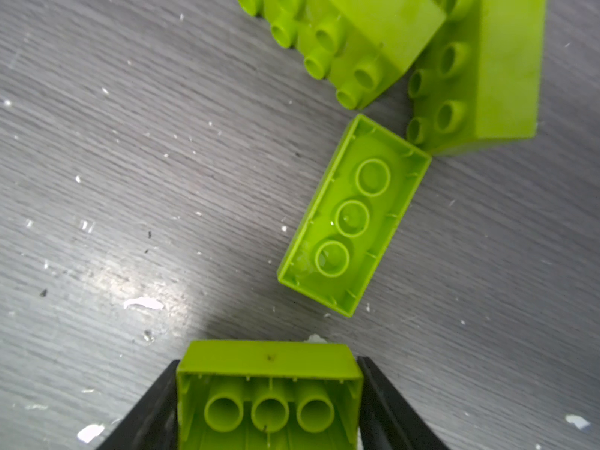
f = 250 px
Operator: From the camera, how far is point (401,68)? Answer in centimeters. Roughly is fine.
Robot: Approx. 8 cm.
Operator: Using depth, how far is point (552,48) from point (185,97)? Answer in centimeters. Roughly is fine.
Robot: Approx. 15 cm.
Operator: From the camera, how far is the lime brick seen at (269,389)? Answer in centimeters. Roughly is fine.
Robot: Approx. 9 cm.
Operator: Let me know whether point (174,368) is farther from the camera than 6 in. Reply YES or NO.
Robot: NO.
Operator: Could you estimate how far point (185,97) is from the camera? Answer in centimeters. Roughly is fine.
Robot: Approx. 9 cm.
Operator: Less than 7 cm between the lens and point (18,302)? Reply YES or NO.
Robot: NO.
